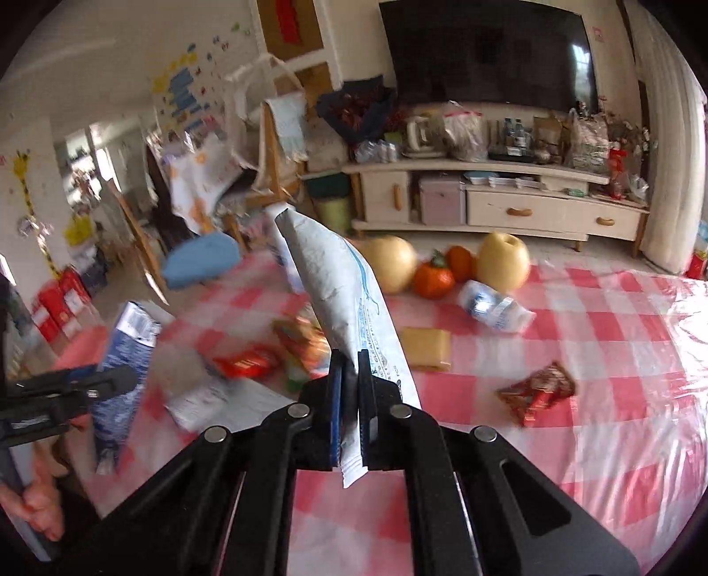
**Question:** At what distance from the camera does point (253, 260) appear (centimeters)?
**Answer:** Roughly 57.0 centimeters.

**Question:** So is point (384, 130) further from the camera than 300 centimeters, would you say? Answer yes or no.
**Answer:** No.

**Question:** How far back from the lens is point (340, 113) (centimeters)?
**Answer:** Depth: 123.3 centimeters.

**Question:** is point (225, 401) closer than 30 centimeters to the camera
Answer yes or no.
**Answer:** Yes.

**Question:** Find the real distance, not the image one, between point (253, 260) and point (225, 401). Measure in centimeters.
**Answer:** I'd say 38.4 centimeters.

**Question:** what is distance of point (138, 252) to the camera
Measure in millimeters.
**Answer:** Looks like 1629 millimeters.

